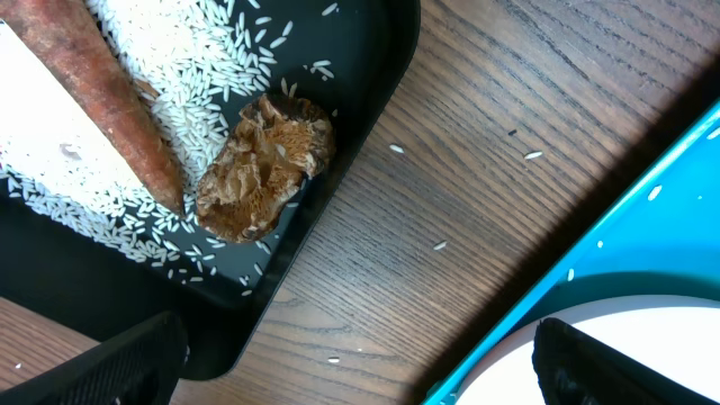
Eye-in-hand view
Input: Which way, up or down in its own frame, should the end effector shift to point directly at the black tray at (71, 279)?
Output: down
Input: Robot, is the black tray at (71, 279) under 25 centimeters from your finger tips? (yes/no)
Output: yes
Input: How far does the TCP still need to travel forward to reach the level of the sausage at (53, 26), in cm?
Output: 7 centimeters
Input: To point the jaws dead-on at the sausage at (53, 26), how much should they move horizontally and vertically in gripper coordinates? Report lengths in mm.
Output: 107 millimeters to the left; 72 millimeters up
